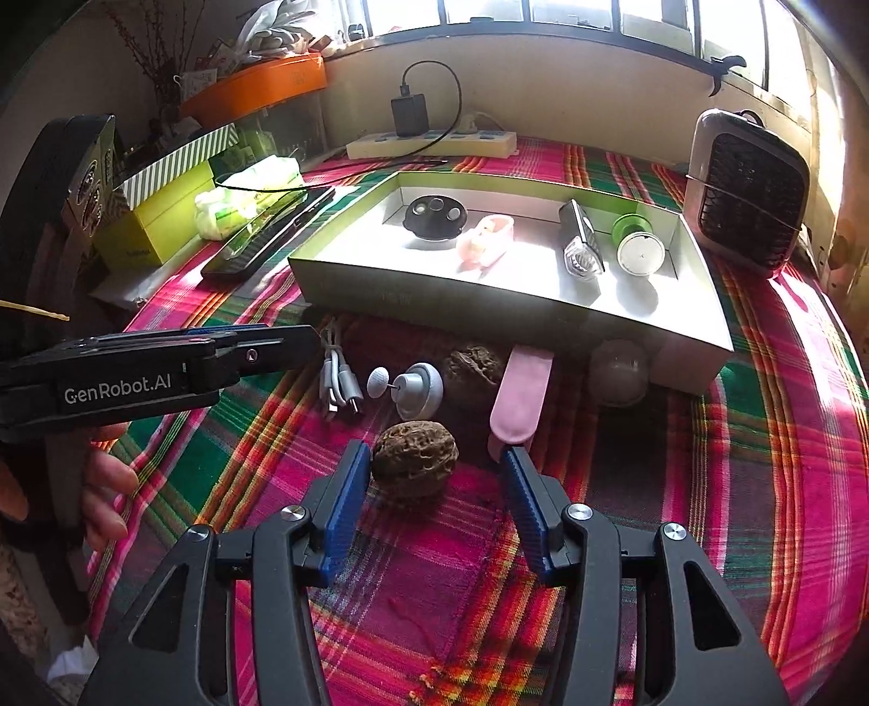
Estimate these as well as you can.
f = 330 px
The real width of the round walnut near (414, 454) is roughly 2.9 cm.
The real-world distance between the round walnut near (414, 454) and the white power strip near (487, 143) is approximately 41.3 cm.
Looking through the camera, the white power strip near (487, 143) is about 36.3 cm away.
In camera coordinates, the round walnut near (414, 454) has a depth of 11.0 cm.
